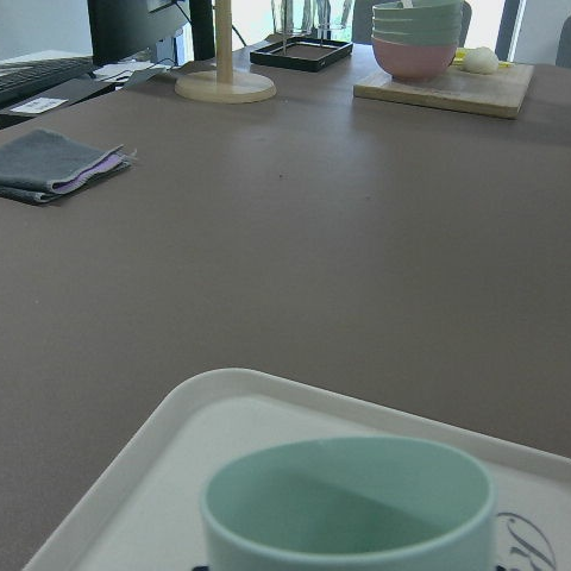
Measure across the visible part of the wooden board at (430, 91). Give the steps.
True size ≈ 26.1 cm
Endpoints: (353, 91), (526, 91)
Size in the image = 526 − 353 = 173 px
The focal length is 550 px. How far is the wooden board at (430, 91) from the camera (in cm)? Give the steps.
Depth = focal length × true size ÷ size in the image = 550 × 26.1 ÷ 173 = 83.0 cm
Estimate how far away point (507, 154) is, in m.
0.64
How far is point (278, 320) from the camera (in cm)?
35.3
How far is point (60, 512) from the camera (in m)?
0.23
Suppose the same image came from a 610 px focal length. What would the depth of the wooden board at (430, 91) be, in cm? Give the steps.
Depth = focal length × true size ÷ size in the image = 610 × 26.1 ÷ 173 = 92.0 cm
